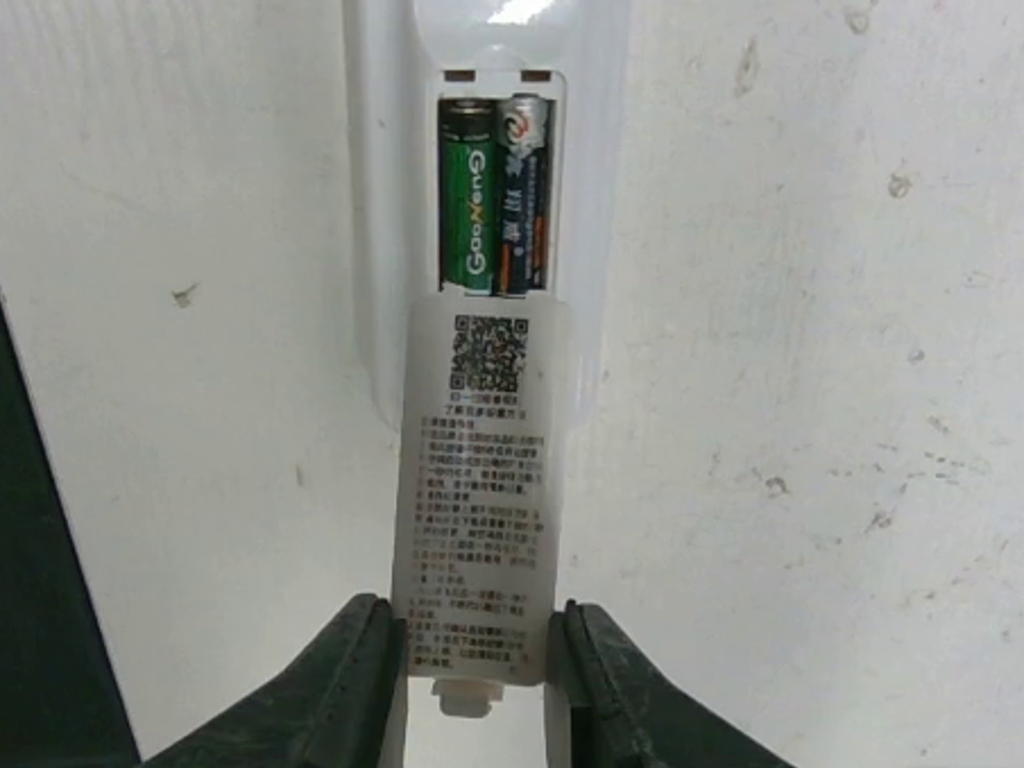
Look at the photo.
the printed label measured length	53 mm
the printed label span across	23 mm
